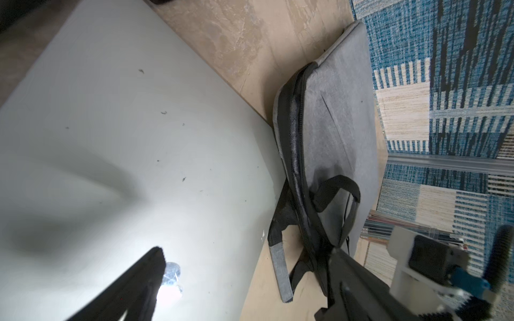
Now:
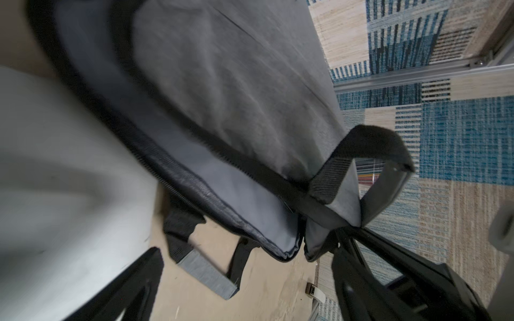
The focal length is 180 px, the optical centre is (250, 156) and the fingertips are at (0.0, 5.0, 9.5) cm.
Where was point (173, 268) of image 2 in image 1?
[267, 249]
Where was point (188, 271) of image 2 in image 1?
[272, 257]
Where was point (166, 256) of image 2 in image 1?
[266, 237]
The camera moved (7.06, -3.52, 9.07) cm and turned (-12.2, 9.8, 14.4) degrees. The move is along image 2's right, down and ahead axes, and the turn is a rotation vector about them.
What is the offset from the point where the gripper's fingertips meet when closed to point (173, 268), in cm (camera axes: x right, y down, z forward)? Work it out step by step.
In image 1: (267, 249)
Lens distortion: small
With the camera's turn undone = (267, 249) rotated by (12.2, -9.8, -14.4) degrees = (252, 202)
Parallax in x = 252 − 173 = 79 px
Pixels from centre = 252 − 250 = 2 px
Depth = (focal length × move right − pixels from centre × move ahead) / parallax = (180 × 7.06 − 2 × 9.07) / 79 = (1270.8 − 18.14) / 79 = 1252.66 / 79 = 15.9 cm
Right of the camera ≈ -6.8 cm
Down from the camera ≈ 9.4 cm
Offset = (right, down, depth) − fingertips = (-6.8, 9.4, 15.9) − (0.0, 5.0, 9.5) = (-6.8, 4.4, 6.4) cm
If I closed now, would that point be between the fingertips? no
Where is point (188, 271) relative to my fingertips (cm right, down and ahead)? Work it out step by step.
In image 1: (272, 257)
Lens distortion: small
With the camera's turn undone = (272, 257) rotated by (12.2, -9.8, -14.4) degrees = (258, 207)
Parallax in x = 258 − 188 = 70 px
Pixels from centre = 258 − 250 = 8 px
Depth = (focal length × move right − pixels from centre × move ahead) / parallax = (180 × 7.06 − 8 × 9.07) / 70 = (1270.8 − 72.56) / 70 = 1198.24 / 70 = 17.1 cm
Right of the camera ≈ -5.9 cm
Down from the camera ≈ 10.3 cm
Offset = (right, down, depth) − fingertips = (-5.9, 10.3, 17.1) − (0.0, 5.0, 9.5) = (-5.9, 5.3, 7.6) cm
If I closed now, would that point be between the fingertips? no
